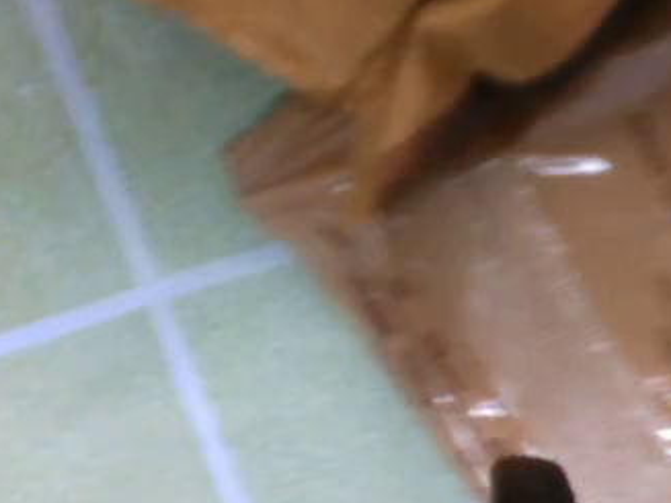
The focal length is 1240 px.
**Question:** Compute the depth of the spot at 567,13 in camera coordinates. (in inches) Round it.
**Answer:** It's 5 in away.

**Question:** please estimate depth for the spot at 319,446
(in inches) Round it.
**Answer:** It's 6 in away.

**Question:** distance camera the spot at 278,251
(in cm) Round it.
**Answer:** It's roughly 15 cm from the lens.

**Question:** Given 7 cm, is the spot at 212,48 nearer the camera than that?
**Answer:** No

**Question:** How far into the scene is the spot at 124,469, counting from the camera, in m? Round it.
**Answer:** Around 0.15 m.

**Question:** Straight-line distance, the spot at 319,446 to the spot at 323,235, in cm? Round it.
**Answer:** Looks like 3 cm.

